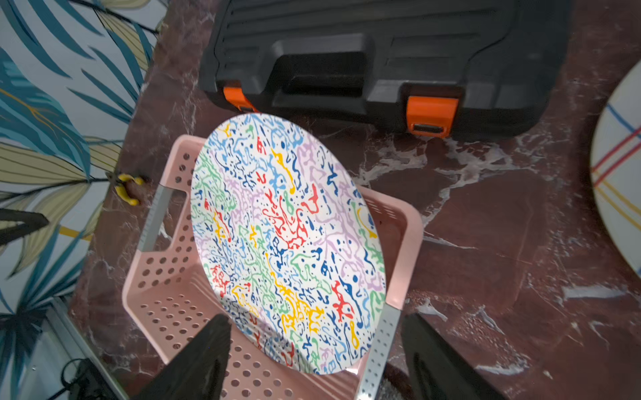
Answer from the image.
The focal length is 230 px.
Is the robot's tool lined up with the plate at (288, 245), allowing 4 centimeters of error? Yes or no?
no
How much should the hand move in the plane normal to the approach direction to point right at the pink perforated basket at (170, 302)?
It's 7.7 inches left and 6.5 inches down.
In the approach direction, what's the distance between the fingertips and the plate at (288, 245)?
4.6 inches ahead.
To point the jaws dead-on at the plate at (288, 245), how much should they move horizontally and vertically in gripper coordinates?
You'd move 1.1 inches left and 2.0 inches down.
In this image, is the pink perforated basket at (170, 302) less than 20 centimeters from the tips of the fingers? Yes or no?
no
